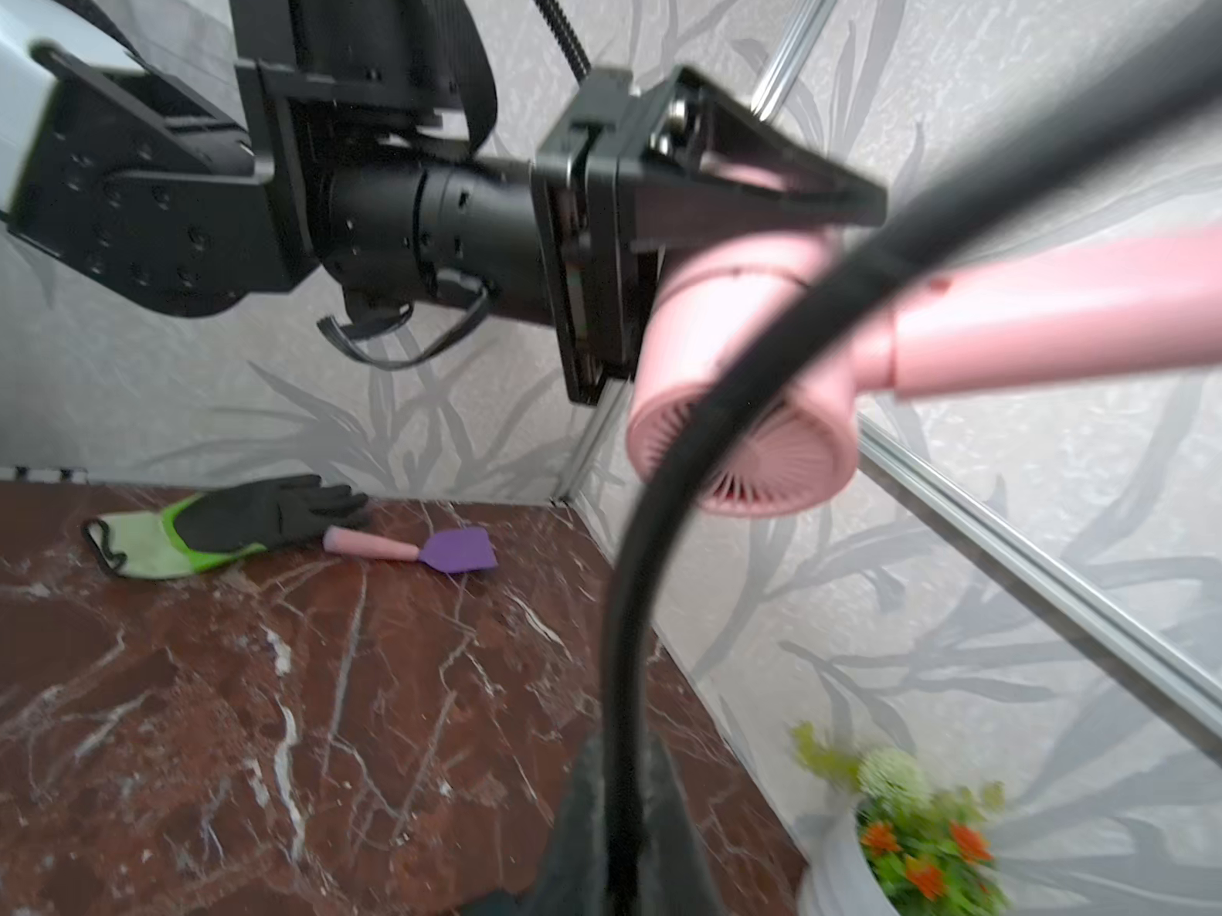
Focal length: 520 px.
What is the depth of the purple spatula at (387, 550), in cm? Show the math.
Real size ~ 19.1 cm
Endpoints: (327, 551), (493, 550)
Size in pixels = sqrt((493 - 327)**2 + (551 - 550)**2) = 166 px
Distance = focal length * real size / size in pixels = 520 * 19.1 / 166 = 59.8 cm
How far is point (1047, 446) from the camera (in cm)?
48.8
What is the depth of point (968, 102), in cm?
56.0
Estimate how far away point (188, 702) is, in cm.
40.7
